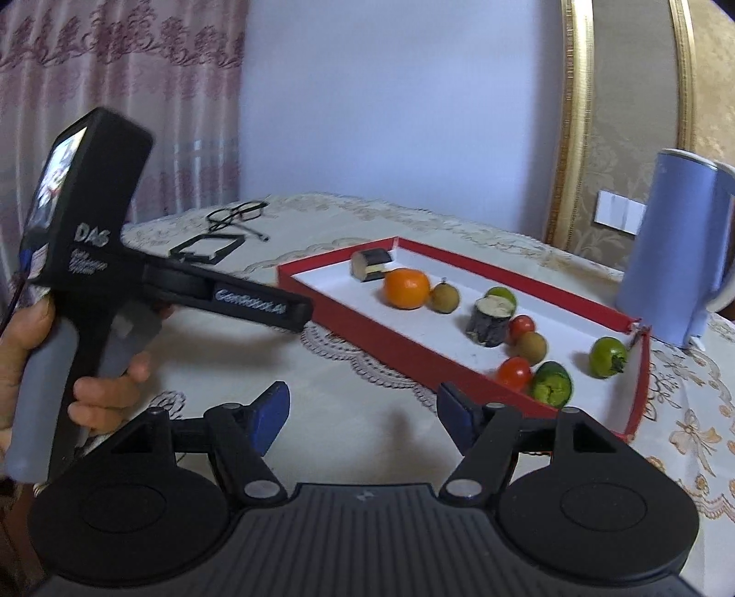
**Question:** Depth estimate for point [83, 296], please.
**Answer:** 11.2cm

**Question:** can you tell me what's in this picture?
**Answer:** a hand holds a black and grey gripper device near a red-rimmed tray of small fruit-like items on a patterned tablecloth, with a blue pitcher off to the right and another gripper's jaws in front.

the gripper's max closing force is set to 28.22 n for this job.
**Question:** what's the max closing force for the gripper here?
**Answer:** it's set to 28.22 n.

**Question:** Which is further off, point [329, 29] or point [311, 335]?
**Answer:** Point [329, 29]

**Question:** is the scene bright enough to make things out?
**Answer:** yes, fairly bright and clear

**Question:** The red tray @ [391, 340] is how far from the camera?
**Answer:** 23.0cm

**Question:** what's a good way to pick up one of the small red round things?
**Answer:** grip it gently, don't squeeze

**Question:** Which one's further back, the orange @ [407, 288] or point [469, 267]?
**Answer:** Point [469, 267]

